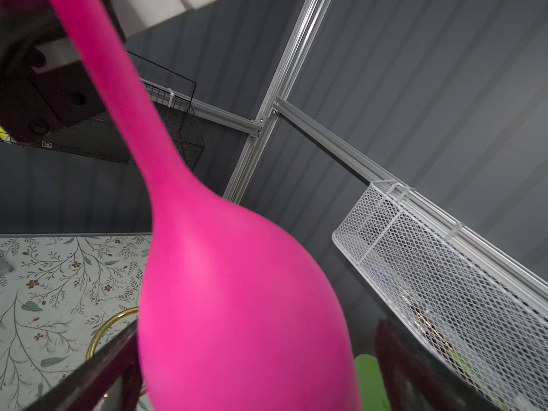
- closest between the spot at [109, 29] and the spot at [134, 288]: the spot at [109, 29]
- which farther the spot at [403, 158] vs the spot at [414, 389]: the spot at [403, 158]
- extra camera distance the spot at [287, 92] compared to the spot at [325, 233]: 4.4 in
